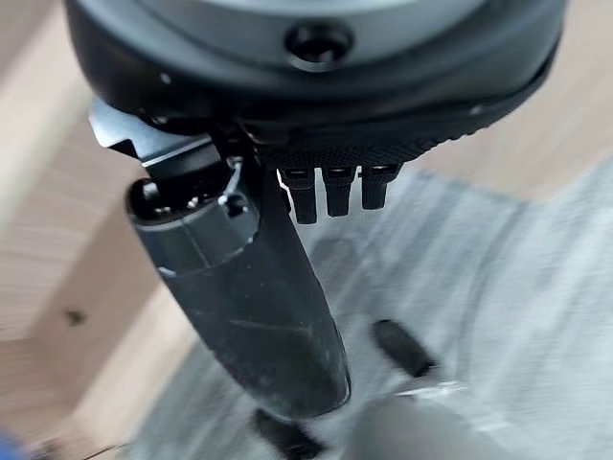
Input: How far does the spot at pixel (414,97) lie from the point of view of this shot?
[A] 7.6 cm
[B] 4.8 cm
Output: B
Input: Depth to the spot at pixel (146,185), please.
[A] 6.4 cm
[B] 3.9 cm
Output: A
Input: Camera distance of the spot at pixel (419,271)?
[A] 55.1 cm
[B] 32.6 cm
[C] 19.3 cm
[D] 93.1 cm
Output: A
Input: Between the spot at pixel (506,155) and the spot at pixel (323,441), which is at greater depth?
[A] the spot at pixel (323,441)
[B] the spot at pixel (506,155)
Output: A
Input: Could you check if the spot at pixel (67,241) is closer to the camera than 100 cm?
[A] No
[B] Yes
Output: B
